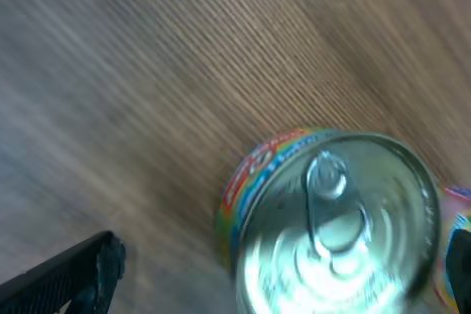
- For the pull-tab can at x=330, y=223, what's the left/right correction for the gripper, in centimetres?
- Right: 1.5 cm.
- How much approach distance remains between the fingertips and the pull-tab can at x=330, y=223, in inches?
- 0.4 in.
